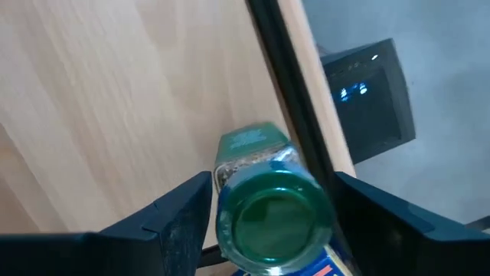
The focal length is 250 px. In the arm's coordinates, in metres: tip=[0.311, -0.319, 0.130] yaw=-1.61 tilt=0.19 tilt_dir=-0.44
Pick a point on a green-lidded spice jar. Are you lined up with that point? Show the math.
Green-lidded spice jar: pixel (274, 215)
Where the gripper would land: (273, 181)
Gap right in the image ≈ -0.004 m
Gap up in the image ≈ -0.004 m
Image right, in the arm's axes = (cos(yaw), sin(yaw)) = (cos(-1.61), sin(-1.61)) = (-0.039, -0.999)
Image up, in the arm's axes = (-sin(yaw), cos(yaw)) = (0.999, -0.039)
Move = gap right * image right + gap up * image up = -0.004 * (-0.039, -0.999) + (-0.004) * (0.999, -0.039) = (-0.004, 0.004) m
New position = tip + move = (0.311, -0.319) + (-0.004, 0.004) = (0.307, -0.315) m
Length of the move = sqrt((-0.004)^2 + 0.004^2) = 0.006 m
Lined up (within 0.02 m)? 0.006 < 0.02, so yes
